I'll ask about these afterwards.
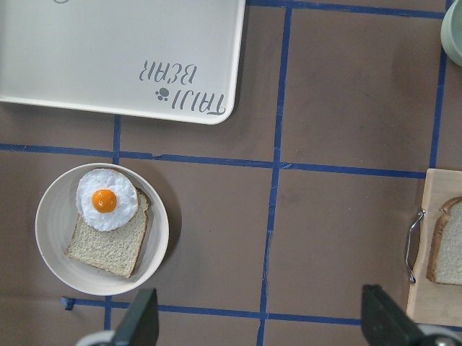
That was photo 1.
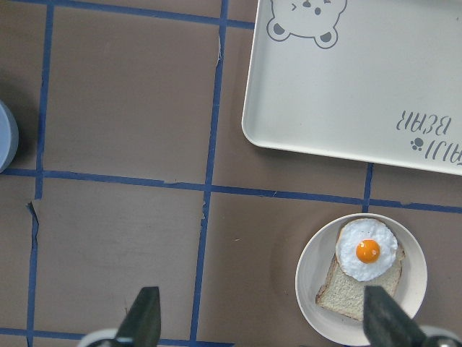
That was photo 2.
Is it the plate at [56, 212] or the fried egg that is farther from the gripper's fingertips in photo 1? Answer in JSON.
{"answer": "plate"}
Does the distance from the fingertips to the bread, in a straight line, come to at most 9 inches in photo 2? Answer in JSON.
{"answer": false}
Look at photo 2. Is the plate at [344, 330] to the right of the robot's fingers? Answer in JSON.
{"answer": true}
